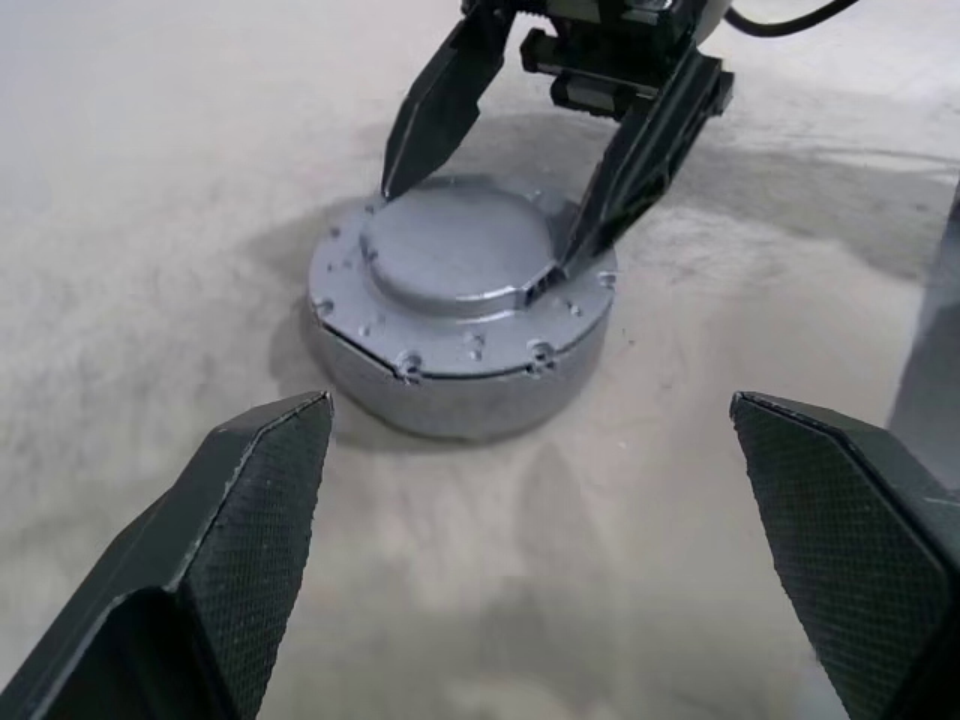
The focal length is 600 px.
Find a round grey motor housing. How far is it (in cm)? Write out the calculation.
Pixel: (435, 341)
Opposite edges: (309, 289), (606, 322)
Apparent span = √((606 - 309)² + (322 - 289)²) = 299 px
True span ≈ 8.8 cm
Distance from the camera = focal length · true span / apparent span = 600 · 8.8 / 299 = 17.7 cm
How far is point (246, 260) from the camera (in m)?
0.243
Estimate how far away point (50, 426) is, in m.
0.189
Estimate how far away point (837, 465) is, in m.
0.074
